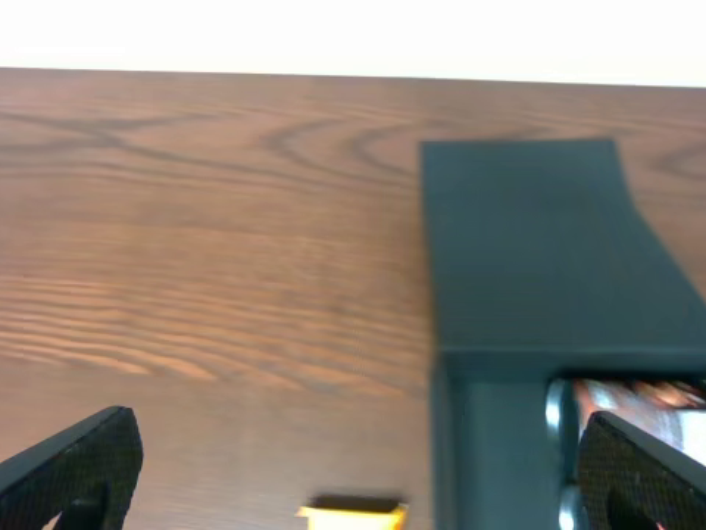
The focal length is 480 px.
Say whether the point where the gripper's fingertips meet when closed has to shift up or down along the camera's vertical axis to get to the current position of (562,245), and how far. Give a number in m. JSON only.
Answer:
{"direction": "up", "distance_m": 0.051}

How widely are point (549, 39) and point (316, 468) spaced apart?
46.6 centimetres

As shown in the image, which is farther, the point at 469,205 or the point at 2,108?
the point at 2,108

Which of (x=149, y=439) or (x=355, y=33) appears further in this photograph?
(x=355, y=33)

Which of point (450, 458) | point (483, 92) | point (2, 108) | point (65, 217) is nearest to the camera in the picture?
point (450, 458)

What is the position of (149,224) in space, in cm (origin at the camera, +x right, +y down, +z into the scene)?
(-20.3, -4.0, 47.6)

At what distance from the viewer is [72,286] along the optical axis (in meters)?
0.45

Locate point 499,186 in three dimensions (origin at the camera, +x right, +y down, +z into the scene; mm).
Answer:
(143, -77, 466)

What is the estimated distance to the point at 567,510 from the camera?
34.3 cm

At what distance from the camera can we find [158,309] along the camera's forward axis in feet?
1.43

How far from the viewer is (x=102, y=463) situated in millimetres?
83

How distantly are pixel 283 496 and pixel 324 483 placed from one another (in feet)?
0.11

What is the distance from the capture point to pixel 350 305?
0.43 metres

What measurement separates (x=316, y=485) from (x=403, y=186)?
0.28 metres

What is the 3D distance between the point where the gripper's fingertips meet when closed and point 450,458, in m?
0.31

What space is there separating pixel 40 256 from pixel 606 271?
516 millimetres

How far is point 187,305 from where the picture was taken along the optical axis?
437 millimetres

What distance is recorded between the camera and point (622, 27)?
470 millimetres

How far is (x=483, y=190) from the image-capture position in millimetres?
465

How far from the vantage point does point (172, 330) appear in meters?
0.43

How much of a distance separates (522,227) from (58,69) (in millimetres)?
569

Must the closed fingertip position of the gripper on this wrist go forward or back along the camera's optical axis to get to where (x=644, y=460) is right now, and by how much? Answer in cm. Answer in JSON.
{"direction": "back", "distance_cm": 2.1}

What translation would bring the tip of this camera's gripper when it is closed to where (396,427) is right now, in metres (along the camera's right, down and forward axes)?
(0.035, 0.096, 0.286)

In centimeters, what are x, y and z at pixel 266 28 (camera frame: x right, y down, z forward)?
(-9.2, -25.1, 50.8)

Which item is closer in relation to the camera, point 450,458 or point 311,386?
point 450,458

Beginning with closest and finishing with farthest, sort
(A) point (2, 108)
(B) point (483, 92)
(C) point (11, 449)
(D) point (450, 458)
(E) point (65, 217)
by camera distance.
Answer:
(D) point (450, 458) < (C) point (11, 449) < (E) point (65, 217) < (B) point (483, 92) < (A) point (2, 108)

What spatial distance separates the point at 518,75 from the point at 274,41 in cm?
27.0
